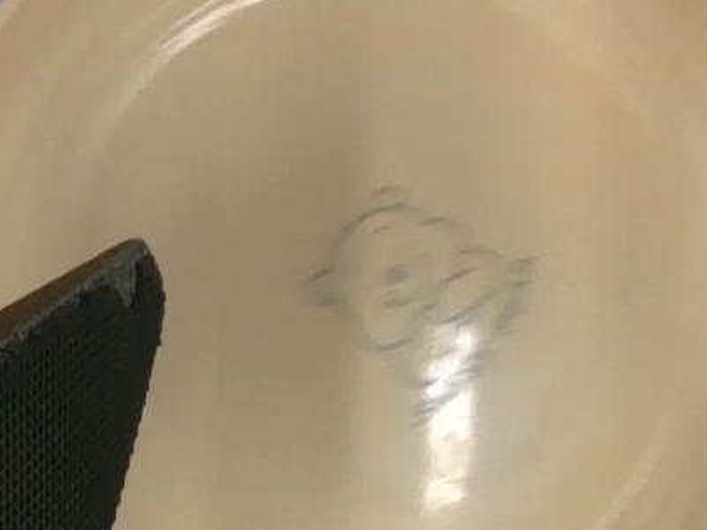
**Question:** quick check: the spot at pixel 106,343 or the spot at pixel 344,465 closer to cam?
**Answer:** spot at pixel 106,343

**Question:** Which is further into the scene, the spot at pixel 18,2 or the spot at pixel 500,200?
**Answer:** spot at pixel 500,200

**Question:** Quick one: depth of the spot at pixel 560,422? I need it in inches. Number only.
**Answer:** 11.3

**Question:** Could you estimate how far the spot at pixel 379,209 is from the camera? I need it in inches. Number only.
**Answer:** 11.0

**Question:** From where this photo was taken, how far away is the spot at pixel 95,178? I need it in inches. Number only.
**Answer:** 10.3

